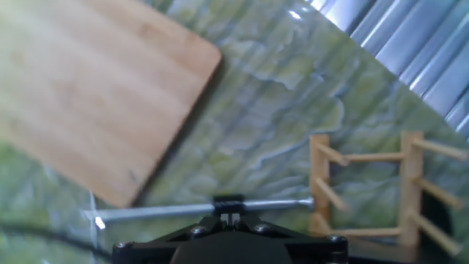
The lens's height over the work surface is 16.6 inches.
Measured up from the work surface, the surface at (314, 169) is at 0.6 inches.
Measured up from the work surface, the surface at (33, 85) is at 0.7 inches.
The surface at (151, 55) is 0.7 inches above the work surface.
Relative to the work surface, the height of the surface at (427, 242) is 0.7 inches.
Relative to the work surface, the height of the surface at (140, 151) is 0.6 inches.
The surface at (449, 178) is 0.0 inches above the work surface.
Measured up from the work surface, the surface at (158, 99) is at 0.7 inches.
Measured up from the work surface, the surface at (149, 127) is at 0.7 inches.
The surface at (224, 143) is 0.0 inches above the work surface.
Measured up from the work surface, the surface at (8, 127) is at 0.6 inches.
